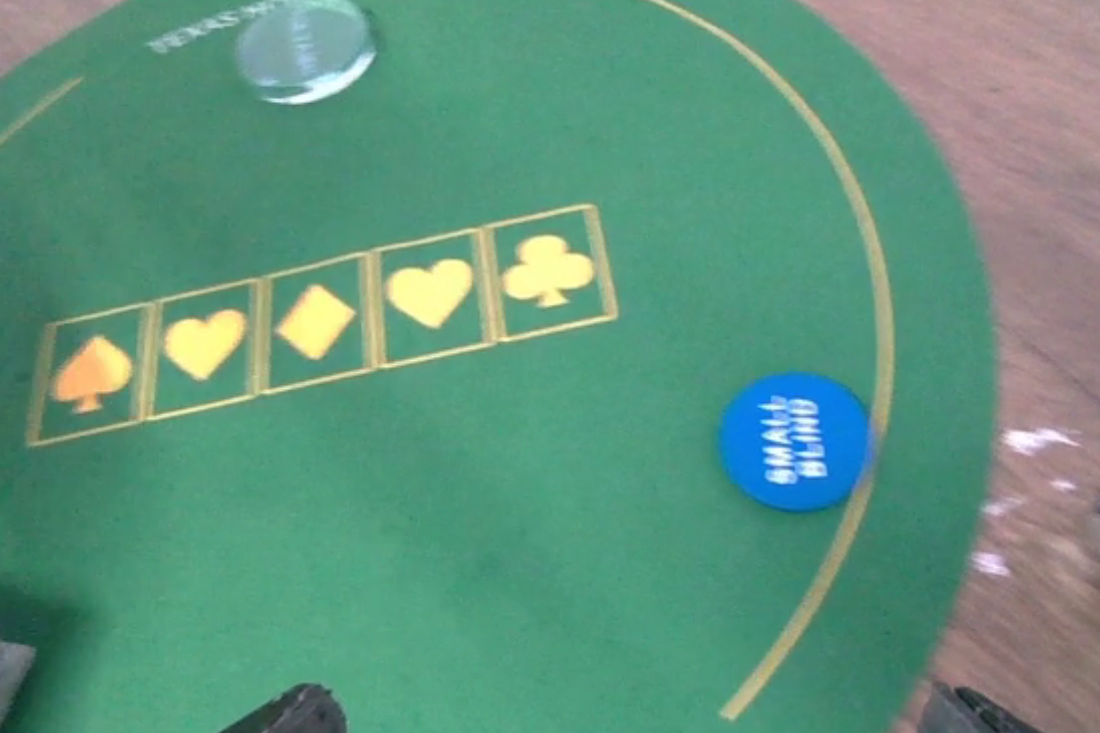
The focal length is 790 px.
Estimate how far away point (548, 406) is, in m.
0.274
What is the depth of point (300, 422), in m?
0.282
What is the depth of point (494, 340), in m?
0.287
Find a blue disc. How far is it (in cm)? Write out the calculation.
Pixel: (797, 450)
Edge pixels: (719, 442), (872, 442)
Apparent size = 872 - 719 = 153 px
Real size ≈ 4.9 cm
Distance = focal length · real size / apparent size = 790 · 4.9 / 153 = 25.3 cm
